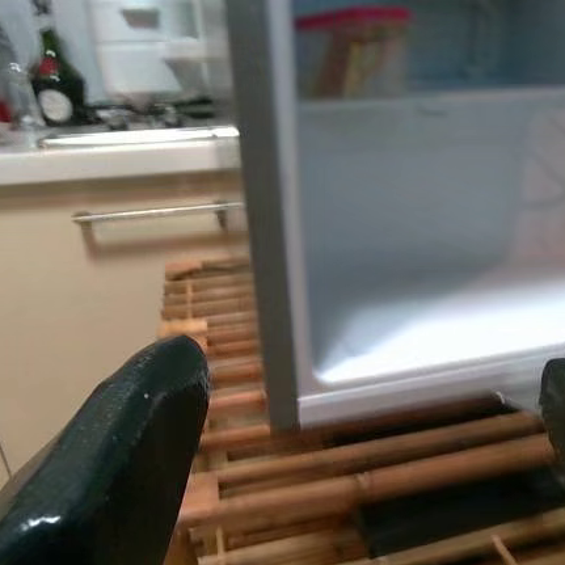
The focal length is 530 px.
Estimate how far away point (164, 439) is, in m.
0.075
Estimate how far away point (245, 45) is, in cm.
28.7
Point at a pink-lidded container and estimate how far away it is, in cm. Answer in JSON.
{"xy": [351, 49], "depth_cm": 40.9}
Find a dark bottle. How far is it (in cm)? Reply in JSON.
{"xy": [58, 81], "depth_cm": 99.9}
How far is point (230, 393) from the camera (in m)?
0.432
